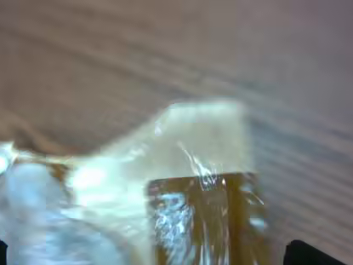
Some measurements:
the bag at (139,214) camera depth (cm): 20.9
TCP lateral offset to the bag at (139,214) (cm): left by 1.1
